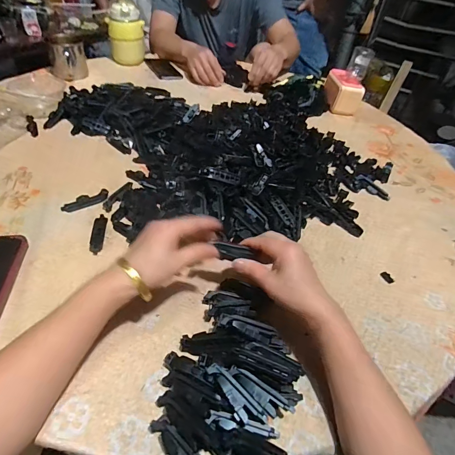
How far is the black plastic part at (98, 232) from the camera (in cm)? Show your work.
Edge pixels: (102, 214), (94, 255)
Physical size across the view ≈ 6.3 cm
Size in the image = sqrt((102 - 94)^2 + (255 - 214)^2) = 42 px
Focal length ≈ 320 px
Distance from the camera = focal length * physical size / size in the image = 320 * 6.3 / 42 = 48.0 cm
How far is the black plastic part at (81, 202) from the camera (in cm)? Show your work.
Edge pixels: (60, 209), (108, 193)
Physical size across the view ≈ 8.4 cm
Size in the image = sqrt((108 - 60)^2 + (209 - 193)^2) = 51 px
Distance from the camera = focal length * physical size / size in the image = 320 * 8.4 / 51 = 52.7 cm
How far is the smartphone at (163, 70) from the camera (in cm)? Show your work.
Edge pixels: (144, 59), (182, 77)
Physical size across the view ≈ 13.3 cm
Size in the image = sqrt((182 - 144)^2 + (77 - 59)^2) = 42 px
Distance from the camera = focal length * physical size / size in the image = 320 * 13.3 / 42 = 101.3 cm
